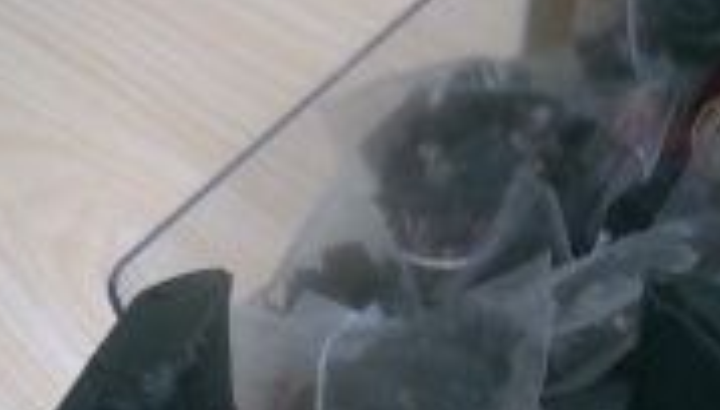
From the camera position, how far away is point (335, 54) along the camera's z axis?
0.292 meters

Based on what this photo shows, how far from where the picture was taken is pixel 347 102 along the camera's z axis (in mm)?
164

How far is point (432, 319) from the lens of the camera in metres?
0.123

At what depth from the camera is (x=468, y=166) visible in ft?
0.540

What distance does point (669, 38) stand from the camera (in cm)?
17.2

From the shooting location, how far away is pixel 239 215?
6.30 inches

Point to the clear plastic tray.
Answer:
(183, 223)

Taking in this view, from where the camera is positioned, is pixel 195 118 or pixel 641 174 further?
pixel 195 118

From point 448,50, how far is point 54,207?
0.411ft

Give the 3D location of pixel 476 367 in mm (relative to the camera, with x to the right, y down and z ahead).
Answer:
(16, 23, 120)

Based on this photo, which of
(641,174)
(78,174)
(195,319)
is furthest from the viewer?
(78,174)

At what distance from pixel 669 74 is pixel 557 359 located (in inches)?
2.59

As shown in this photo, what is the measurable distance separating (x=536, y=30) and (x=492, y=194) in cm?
5.1

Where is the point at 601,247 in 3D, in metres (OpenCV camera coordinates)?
(0.040, 0.007, 0.147)

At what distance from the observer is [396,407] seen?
4.64 inches

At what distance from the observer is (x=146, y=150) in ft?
0.850

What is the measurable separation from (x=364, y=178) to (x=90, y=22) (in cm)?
18.0
